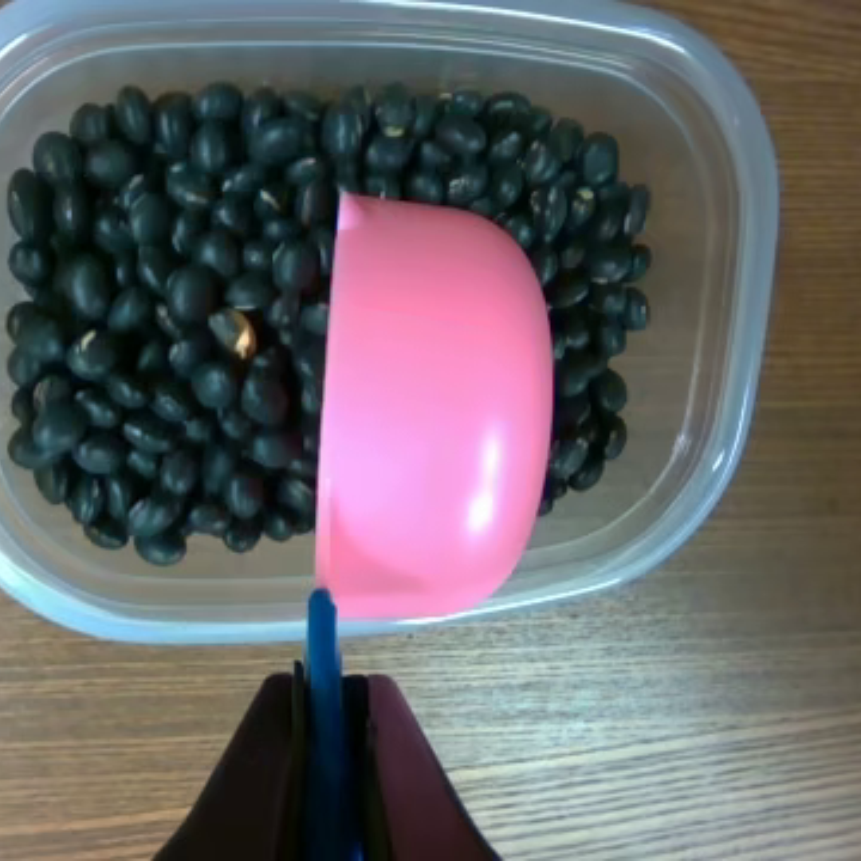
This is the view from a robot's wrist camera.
Q: Relative to the fingertips, is the pink scoop at x=438, y=379 or the bowl at x=608, y=60 nearer?
A: The pink scoop.
